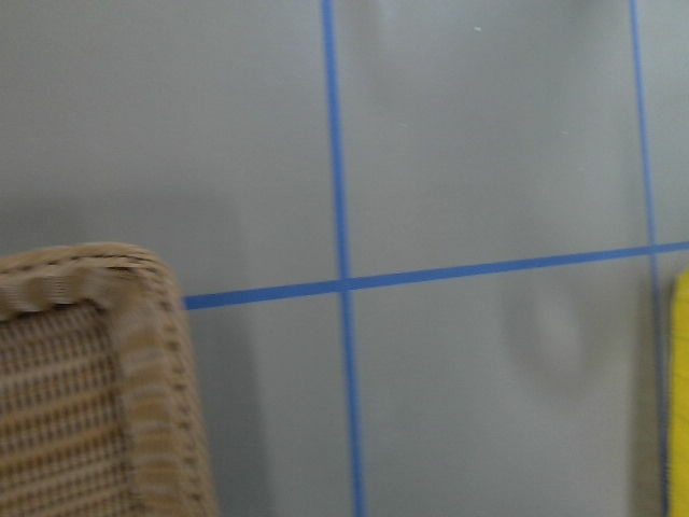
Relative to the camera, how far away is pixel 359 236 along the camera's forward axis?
1.400 feet

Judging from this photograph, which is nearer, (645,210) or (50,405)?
(50,405)

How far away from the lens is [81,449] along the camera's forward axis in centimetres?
32.1

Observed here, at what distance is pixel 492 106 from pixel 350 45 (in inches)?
6.20

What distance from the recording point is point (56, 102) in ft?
1.099

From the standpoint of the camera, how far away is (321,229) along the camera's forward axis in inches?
16.25

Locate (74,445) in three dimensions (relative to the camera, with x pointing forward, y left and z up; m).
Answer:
(0.320, 0.173, -0.119)

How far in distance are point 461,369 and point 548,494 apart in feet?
0.569

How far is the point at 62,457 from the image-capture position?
31.6 cm

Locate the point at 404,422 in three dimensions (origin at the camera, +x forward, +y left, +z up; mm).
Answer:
(440, -53, -143)

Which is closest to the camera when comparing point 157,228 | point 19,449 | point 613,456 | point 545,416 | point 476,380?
point 19,449

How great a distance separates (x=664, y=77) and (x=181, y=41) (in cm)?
56.7

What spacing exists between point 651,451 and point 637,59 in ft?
1.505

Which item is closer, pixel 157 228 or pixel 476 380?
pixel 157 228

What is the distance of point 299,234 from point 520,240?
23.4 cm

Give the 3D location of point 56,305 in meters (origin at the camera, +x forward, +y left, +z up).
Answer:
(0.317, 0.183, -0.028)

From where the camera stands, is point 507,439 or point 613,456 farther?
point 613,456

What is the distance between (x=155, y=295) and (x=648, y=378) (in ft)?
1.824

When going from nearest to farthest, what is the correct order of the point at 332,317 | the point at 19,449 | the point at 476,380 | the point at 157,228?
1. the point at 19,449
2. the point at 157,228
3. the point at 332,317
4. the point at 476,380

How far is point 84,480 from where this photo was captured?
12.64 inches

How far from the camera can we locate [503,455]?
0.485 metres

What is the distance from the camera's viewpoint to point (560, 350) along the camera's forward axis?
520 mm

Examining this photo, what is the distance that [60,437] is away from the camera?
0.316 meters
